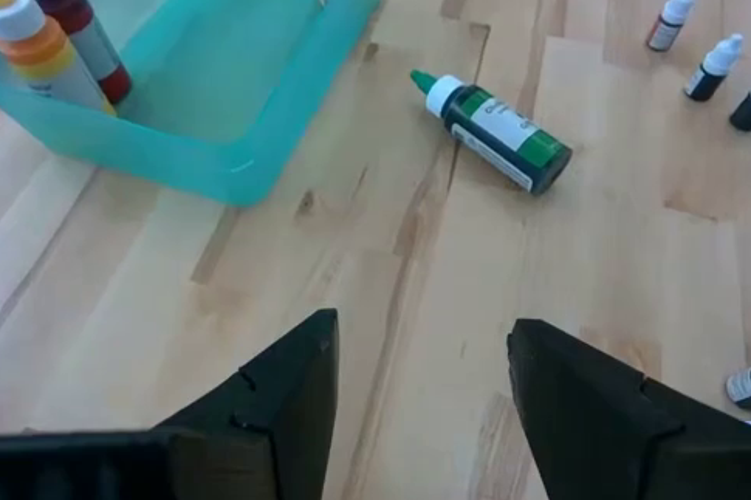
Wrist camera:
If you widened the canvas to add room next to the green bottle at pixel <528, 155> on the side away from the orange-capped bottle at pixel <33, 45>, which edge would you extend, left or right?
Answer:
Right.
After trading the spots of the green bottle at pixel <528, 155> and the orange-capped bottle at pixel <33, 45>, which way would the orange-capped bottle at pixel <33, 45> have moved in the picture, left or right?
Answer:
Right.
Moving the translucent green tray at pixel <233, 45> away from the photo's centre by pushing: which side is the pusher on, left or right?
Answer:
Right.
